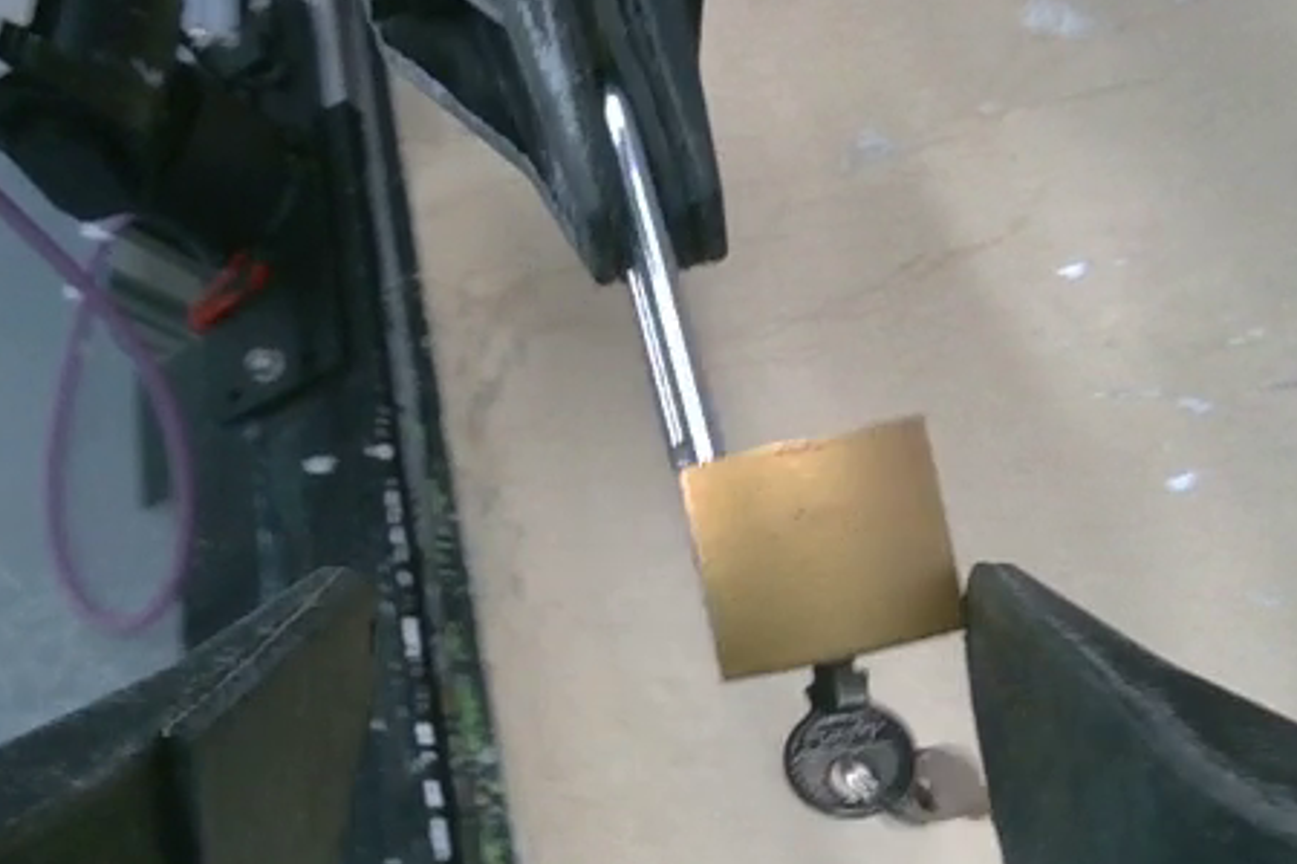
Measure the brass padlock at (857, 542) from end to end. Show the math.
Actual size ~ 2.9 cm
Edge pixels: (702, 575), (946, 524)
Apparent size = sqrt((946 - 702)**2 + (575 - 524)**2) = 249 px
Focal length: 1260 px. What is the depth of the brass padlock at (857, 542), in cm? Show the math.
Depth = focal length * actual size / apparent size = 1260 * 2.9 / 249 = 14.7 cm
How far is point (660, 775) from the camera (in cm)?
38.9
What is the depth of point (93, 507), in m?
0.542
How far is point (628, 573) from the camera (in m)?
0.414
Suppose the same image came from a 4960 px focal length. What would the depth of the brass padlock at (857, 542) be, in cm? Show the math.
Depth = focal length * actual size / apparent size = 4960 * 2.9 / 249 = 57.8 cm
